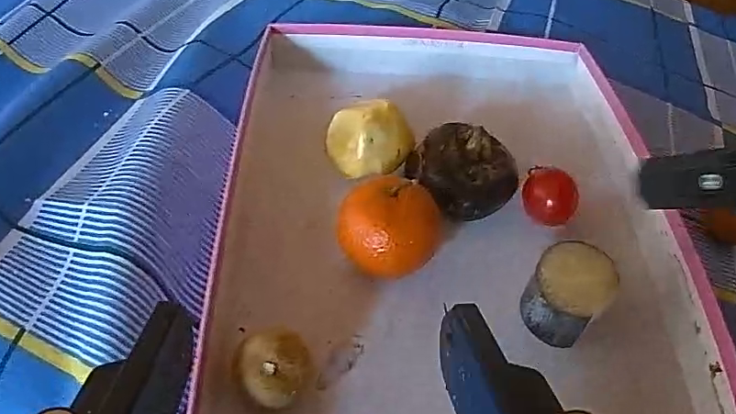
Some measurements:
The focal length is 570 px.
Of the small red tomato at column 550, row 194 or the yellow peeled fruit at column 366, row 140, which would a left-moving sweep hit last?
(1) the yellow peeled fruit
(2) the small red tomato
(1)
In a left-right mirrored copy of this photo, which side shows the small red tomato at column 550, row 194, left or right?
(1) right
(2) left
(2)
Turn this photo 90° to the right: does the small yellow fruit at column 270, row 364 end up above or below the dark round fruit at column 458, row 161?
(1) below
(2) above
(2)
